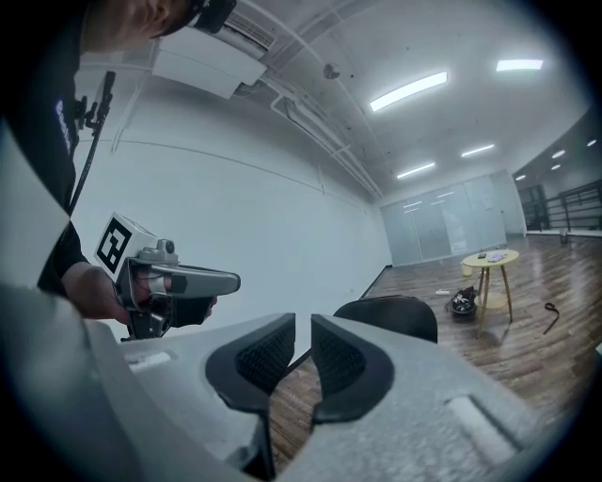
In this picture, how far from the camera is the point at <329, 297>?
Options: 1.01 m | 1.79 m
1.79 m
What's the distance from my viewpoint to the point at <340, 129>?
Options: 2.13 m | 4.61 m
2.13 m
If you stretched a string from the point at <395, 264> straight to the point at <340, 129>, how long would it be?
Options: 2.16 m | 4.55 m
4.55 m
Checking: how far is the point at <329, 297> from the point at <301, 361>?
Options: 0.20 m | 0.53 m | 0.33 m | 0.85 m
0.85 m
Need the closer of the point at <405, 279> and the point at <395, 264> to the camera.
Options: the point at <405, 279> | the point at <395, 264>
the point at <405, 279>
